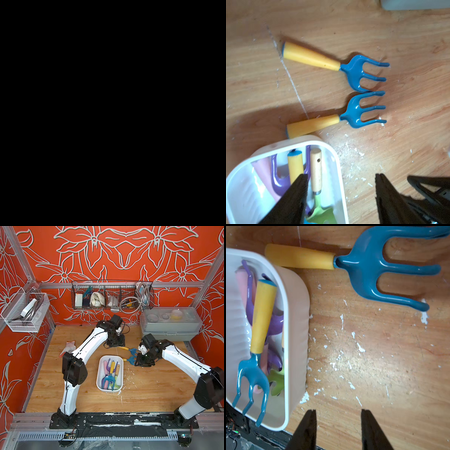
Question: In the image, to point at the white storage box at [295, 315], up or down for the end effector?
1. up 2. down
Answer: 1.

Question: I want to know how far the white storage box at [295, 315] is from the camera.
1. 0.171 m 2. 0.248 m
Answer: 1.

Question: Where does the white storage box at [295, 315] sit laterally compared with the fingertips?
1. left: 0.059 m 2. right: 0.059 m
Answer: 1.

